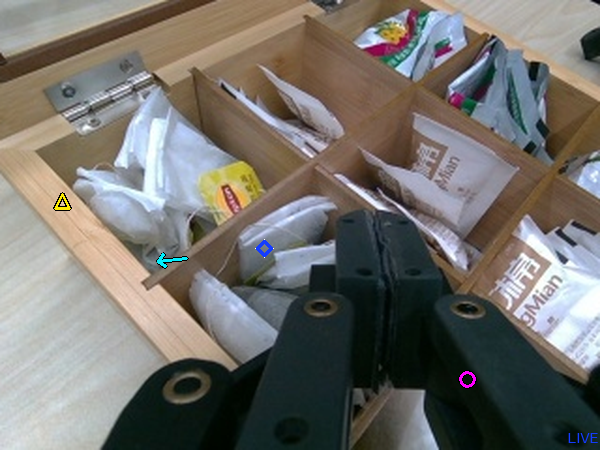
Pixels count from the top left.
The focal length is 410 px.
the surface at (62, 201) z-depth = 13.8 cm
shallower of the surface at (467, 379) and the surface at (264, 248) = the surface at (467, 379)
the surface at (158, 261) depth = 15.2 cm
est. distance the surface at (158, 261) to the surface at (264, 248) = 4.0 cm
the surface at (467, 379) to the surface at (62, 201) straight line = 13.2 cm
